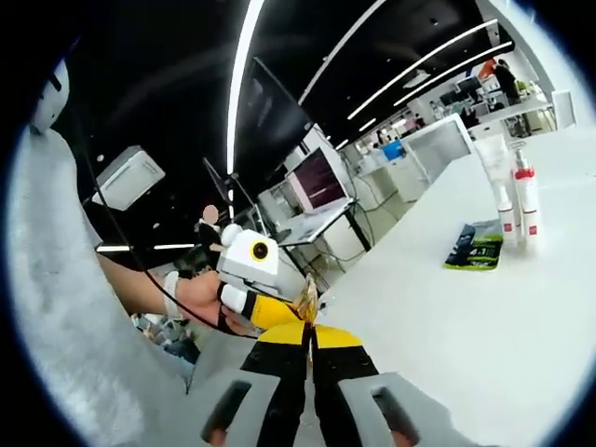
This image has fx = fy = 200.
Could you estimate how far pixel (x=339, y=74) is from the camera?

2.648 m

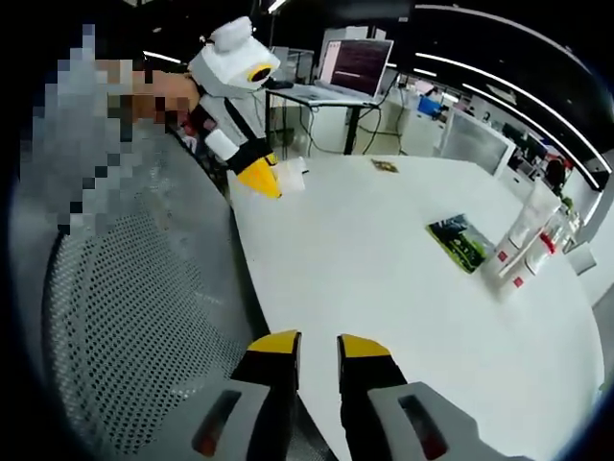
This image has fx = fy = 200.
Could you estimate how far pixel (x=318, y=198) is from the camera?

0.331 m

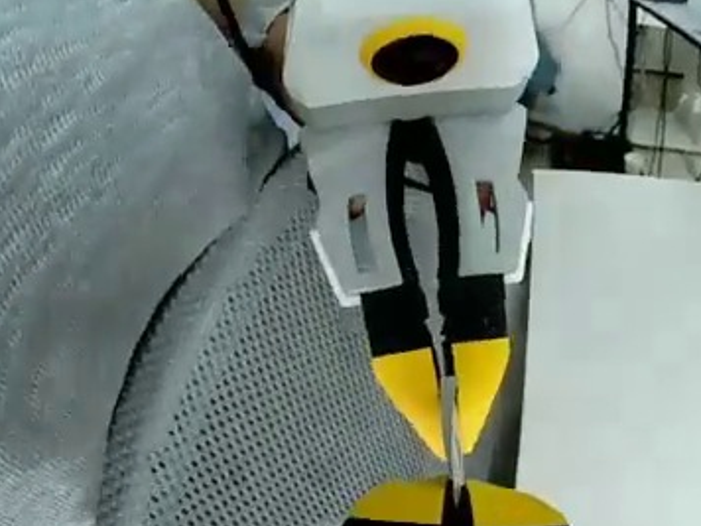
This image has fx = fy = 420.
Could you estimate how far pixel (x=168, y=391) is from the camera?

0.129 m

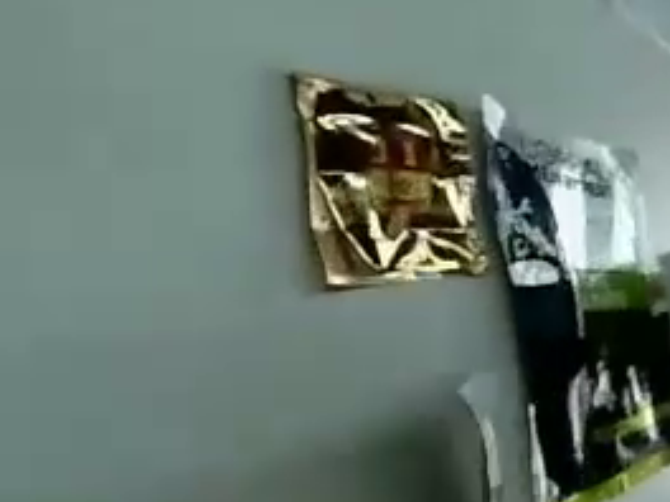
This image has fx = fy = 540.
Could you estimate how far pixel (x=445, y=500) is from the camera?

0.138 m

